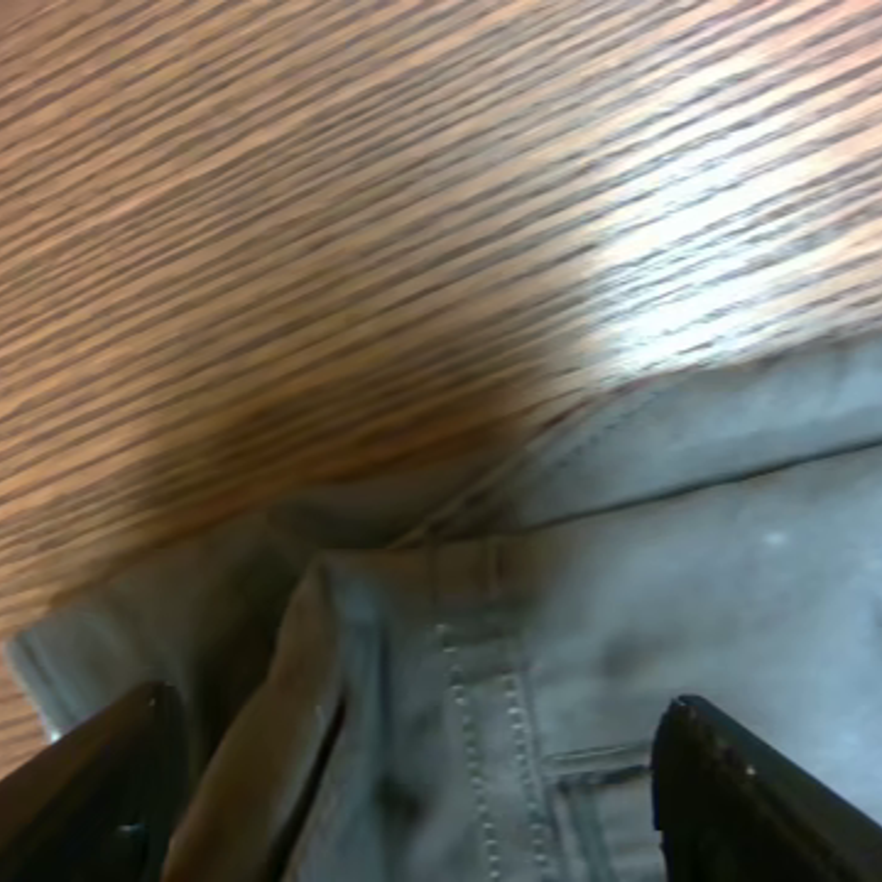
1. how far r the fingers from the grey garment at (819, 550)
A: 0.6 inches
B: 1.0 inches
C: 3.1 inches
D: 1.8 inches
C
